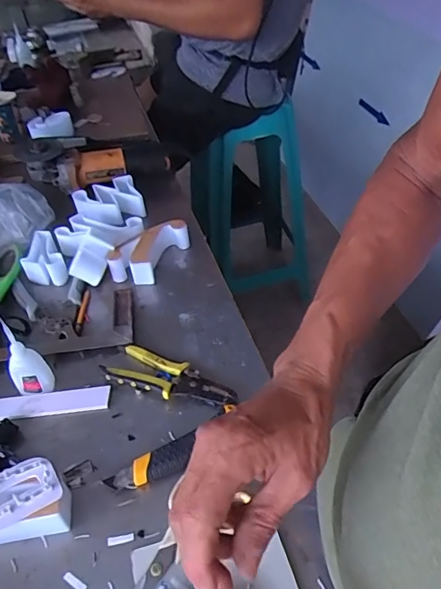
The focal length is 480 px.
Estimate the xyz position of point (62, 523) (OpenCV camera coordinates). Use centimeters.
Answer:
(-15.8, 22.9, 47.3)

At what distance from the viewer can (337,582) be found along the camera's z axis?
1.201 feet

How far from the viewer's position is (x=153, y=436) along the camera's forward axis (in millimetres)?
543

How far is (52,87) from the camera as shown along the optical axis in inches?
48.39

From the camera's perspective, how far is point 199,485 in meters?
0.265

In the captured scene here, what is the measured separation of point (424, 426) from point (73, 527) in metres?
0.376

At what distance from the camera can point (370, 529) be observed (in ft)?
0.881

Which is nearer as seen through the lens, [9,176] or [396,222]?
[396,222]

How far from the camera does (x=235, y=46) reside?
3.692ft

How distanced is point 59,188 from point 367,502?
80.3 cm

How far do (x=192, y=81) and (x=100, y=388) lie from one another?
2.861 feet

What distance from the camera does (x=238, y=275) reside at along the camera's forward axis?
5.783 feet

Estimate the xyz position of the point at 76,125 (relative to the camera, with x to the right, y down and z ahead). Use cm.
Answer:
(-32.1, -37.5, 110.0)

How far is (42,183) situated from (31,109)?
1.002 ft

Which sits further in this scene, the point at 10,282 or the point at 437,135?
the point at 10,282

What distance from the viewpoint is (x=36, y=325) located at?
0.677 m

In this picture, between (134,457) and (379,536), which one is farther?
(134,457)

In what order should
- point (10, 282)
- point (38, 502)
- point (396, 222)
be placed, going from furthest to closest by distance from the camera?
point (10, 282) → point (38, 502) → point (396, 222)

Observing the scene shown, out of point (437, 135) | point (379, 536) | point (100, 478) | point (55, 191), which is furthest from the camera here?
point (55, 191)

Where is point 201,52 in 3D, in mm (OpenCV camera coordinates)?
(-44, -565, 1152)

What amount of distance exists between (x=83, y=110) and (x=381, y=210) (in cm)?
93.9

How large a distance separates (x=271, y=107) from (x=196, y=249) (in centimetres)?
66.5

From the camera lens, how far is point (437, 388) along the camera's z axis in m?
0.262
